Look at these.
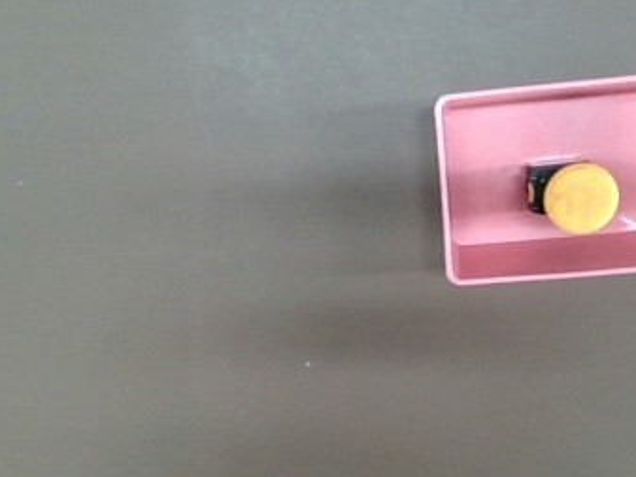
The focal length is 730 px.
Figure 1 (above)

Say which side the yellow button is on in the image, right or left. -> Right.
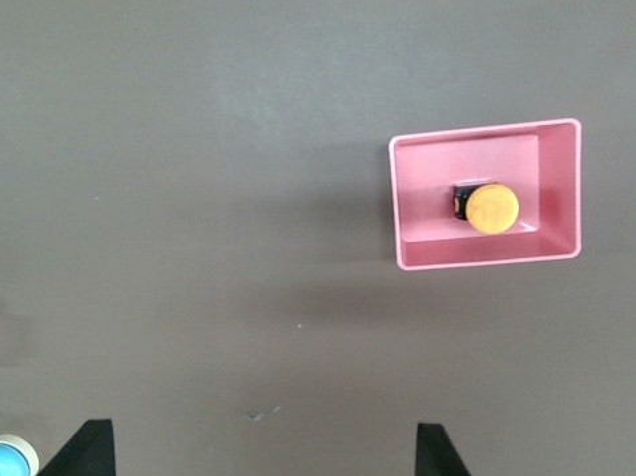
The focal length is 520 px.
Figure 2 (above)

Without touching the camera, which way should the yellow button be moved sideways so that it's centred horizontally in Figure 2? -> Left.
